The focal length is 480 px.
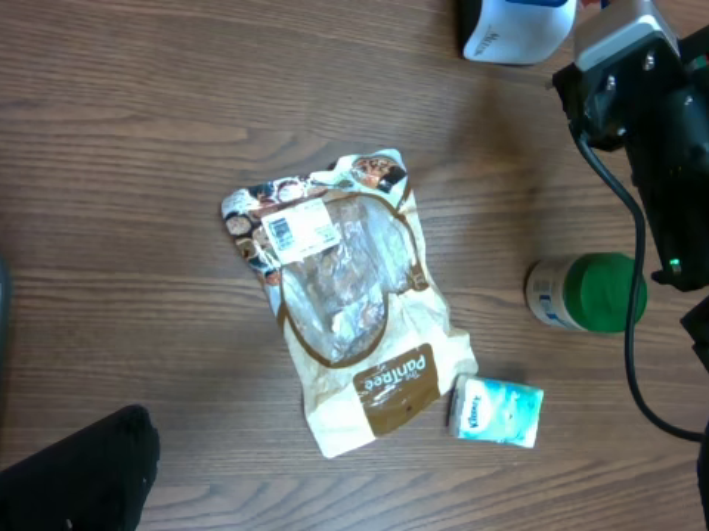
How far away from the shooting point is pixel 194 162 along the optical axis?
0.39m

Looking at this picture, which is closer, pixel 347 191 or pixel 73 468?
pixel 73 468

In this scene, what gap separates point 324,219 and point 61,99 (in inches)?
8.32

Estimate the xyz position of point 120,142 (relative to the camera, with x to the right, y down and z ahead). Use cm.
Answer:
(-17.6, -9.3, 38.0)

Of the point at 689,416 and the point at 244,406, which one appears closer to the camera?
the point at 244,406

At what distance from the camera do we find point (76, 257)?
1.219 ft

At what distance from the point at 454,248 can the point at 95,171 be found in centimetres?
29.3

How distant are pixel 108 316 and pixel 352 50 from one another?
29.1cm

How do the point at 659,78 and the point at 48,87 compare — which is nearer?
the point at 659,78

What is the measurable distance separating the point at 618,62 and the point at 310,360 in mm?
294

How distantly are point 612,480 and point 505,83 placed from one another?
1.328 ft

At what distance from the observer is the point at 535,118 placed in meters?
0.45

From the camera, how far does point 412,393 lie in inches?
15.52

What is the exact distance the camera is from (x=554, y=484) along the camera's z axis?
440mm

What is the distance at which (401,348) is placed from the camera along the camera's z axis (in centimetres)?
38.2

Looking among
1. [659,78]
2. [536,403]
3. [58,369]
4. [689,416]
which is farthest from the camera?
[689,416]

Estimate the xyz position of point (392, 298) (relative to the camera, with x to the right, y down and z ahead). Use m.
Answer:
(0.031, 0.027, 0.388)

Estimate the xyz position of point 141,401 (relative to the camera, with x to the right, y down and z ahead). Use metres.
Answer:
(-0.160, 0.103, 0.376)

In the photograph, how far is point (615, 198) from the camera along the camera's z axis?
1.523ft

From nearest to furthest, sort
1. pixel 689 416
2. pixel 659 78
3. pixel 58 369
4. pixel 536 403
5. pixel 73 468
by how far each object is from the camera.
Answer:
pixel 73 468 → pixel 659 78 → pixel 58 369 → pixel 536 403 → pixel 689 416

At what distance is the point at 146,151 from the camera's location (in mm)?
383

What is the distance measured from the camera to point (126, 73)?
0.38 meters
